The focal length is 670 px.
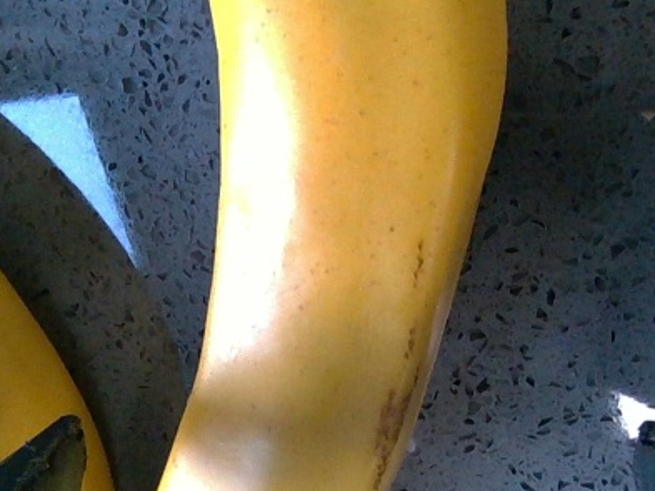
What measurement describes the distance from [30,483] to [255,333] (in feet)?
0.109

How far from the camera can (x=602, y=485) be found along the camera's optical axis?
0.389 feet

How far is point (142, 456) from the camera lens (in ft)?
0.472

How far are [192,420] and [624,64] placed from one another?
0.083 meters

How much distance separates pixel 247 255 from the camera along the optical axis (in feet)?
0.276

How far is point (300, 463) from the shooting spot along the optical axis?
0.089m

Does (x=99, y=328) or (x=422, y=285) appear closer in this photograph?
(x=422, y=285)

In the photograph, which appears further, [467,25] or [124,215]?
[124,215]

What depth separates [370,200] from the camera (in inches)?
3.04

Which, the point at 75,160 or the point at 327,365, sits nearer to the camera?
the point at 327,365

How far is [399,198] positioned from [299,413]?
32 mm

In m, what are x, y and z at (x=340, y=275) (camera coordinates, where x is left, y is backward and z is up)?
(-0.002, -0.080, -0.004)

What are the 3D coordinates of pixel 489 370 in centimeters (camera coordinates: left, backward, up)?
(-2.9, -11.8, -2.2)

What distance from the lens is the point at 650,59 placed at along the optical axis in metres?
0.100

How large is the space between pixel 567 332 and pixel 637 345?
1.1cm

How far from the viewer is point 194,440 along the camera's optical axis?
0.097 metres

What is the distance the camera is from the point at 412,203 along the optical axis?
0.252 ft

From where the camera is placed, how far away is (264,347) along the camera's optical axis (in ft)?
0.282

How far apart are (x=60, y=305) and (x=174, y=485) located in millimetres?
54

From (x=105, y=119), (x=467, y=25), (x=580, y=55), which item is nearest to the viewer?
(x=467, y=25)

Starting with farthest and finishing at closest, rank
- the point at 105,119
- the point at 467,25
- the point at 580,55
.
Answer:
1. the point at 105,119
2. the point at 580,55
3. the point at 467,25

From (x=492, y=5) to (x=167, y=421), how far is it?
0.104 metres

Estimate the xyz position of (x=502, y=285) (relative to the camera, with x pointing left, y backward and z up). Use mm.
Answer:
(-30, -114, -7)
